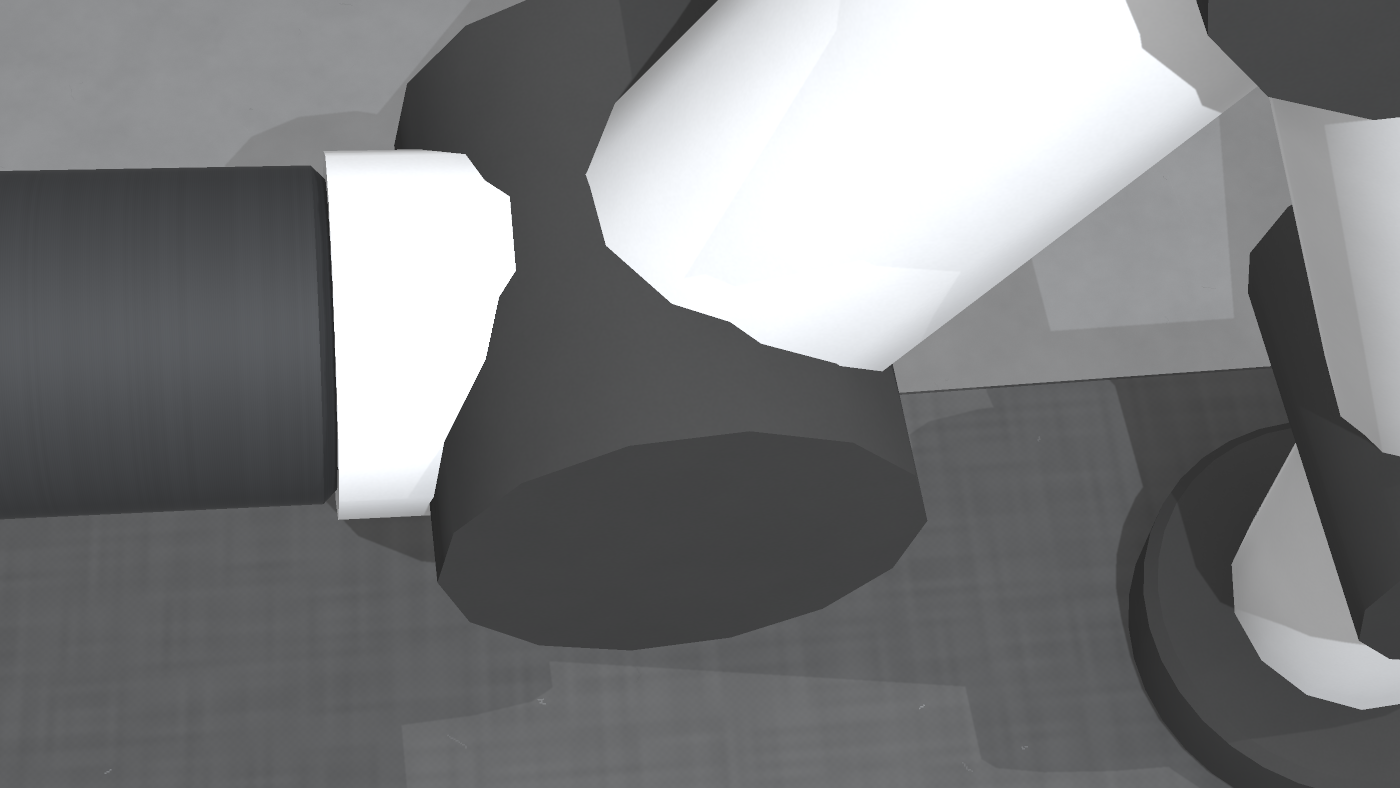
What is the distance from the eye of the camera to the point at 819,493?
1.442 feet

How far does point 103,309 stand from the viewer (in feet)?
1.39

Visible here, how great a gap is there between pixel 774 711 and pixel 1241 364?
106.1 cm

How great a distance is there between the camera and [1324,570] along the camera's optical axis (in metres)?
0.64

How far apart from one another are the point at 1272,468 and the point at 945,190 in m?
0.39

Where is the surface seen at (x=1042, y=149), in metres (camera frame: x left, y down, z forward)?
(-0.061, -0.043, 0.381)

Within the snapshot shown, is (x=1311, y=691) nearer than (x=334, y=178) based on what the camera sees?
No

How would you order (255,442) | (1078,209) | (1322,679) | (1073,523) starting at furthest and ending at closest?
(1073,523)
(1322,679)
(255,442)
(1078,209)

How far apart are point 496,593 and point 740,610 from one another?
2.35 inches

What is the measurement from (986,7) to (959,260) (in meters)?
0.06

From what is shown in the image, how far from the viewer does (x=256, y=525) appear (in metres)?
0.76

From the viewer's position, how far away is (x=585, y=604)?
1.545 feet

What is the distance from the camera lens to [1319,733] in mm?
693

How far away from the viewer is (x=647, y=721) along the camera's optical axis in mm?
729

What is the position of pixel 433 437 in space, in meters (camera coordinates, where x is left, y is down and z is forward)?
(0.054, 0.009, 0.439)

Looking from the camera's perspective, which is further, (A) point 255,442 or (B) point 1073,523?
(B) point 1073,523

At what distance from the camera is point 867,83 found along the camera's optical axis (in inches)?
15.11

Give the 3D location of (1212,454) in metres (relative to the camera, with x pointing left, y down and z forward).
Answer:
(-0.177, 0.021, 0.744)

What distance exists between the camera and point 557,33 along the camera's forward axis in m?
0.46

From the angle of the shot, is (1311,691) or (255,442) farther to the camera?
(1311,691)

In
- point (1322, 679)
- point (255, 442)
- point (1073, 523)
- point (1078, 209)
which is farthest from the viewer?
point (1073, 523)

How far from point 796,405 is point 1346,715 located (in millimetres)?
350

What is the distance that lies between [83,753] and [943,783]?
288mm
